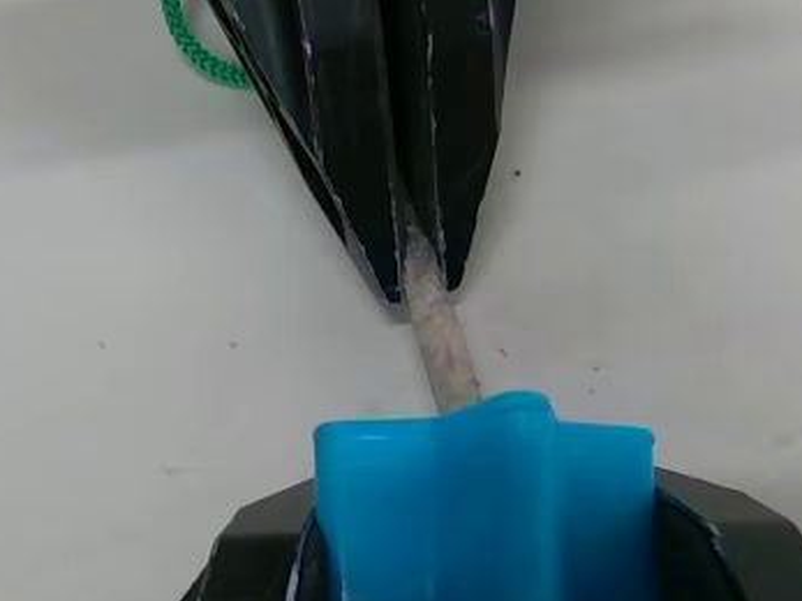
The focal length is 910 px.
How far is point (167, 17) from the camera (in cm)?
11.9
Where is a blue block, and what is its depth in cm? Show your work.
Location: (488, 528)
Opposite edges: (329, 580), (653, 566)
Apparent size = √((653 - 329)² + (580 - 566)²) = 324 px
Real size ≈ 2.9 cm
Distance from the camera = focal length × real size / apparent size = 910 × 2.9 / 324 = 8.1 cm
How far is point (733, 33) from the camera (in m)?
0.118
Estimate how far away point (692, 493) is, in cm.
8.2
